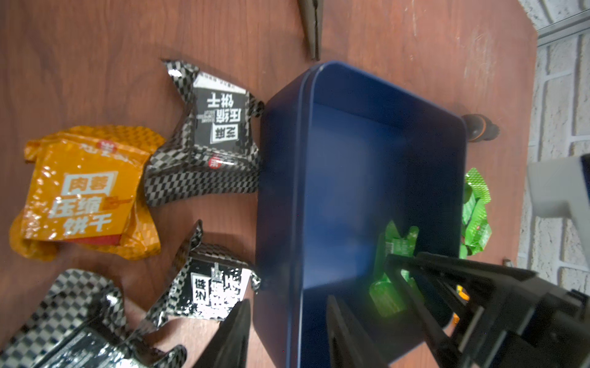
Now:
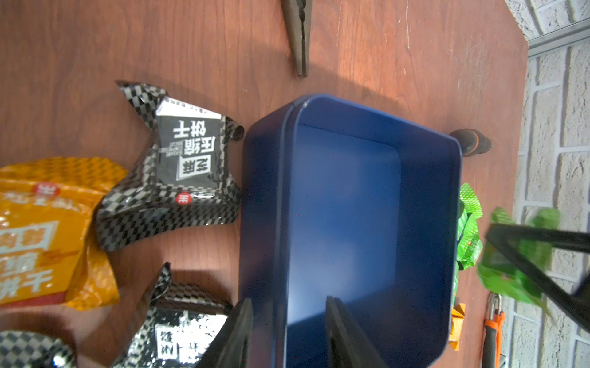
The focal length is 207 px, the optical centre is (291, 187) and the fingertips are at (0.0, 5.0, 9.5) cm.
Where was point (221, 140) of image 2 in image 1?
[246, 112]
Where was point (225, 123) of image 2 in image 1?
[249, 97]
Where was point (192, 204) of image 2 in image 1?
[220, 170]
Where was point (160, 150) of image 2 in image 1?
[197, 117]
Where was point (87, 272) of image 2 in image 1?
[135, 223]
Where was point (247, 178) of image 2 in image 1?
[267, 150]
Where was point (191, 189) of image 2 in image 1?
[222, 152]
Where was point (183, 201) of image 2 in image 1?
[213, 166]
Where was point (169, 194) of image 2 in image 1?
[203, 157]
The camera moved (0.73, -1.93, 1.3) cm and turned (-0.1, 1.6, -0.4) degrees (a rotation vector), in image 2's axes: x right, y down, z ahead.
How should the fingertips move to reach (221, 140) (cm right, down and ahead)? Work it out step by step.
Same point in image 1: (246, 112)
Lens distortion: small
Without the rotation = (246, 112) rotated by (0.1, -1.6, 0.4) degrees = (240, 111)
Shift in y = 111 − 140 = -29 px
Pixels from centre = 111 − 187 = -76 px
Depth = (focal length × move down − pixels from centre × move ahead) / shift = (207 × (-1.93) − (-76) × 1.3) / (-29) = (-399.51 − (-98.8)) / (-29) = -300.71 / (-29) = 10.4 cm
Right of the camera ≈ -3.5 cm
Down from the camera ≈ -2.2 cm
Offset = (right, down, depth) − fingertips = (-3.5, -2.2, 10.4) − (0.0, 5.0, 9.5) = (-3.5, -7.2, 0.9) cm
Between the fingers? no
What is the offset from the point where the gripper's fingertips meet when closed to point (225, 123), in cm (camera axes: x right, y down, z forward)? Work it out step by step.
Same point in image 1: (249, 97)
Lens distortion: small, but non-square pixels can throw off triangulation
Depth ≈ 11.5 cm
Right of the camera ≈ -3.7 cm
Down from the camera ≈ -3.4 cm
Offset = (right, down, depth) − fingertips = (-3.7, -3.4, 11.5) − (0.0, 5.0, 9.5) = (-3.7, -8.4, 2.0) cm
Between the fingers? no
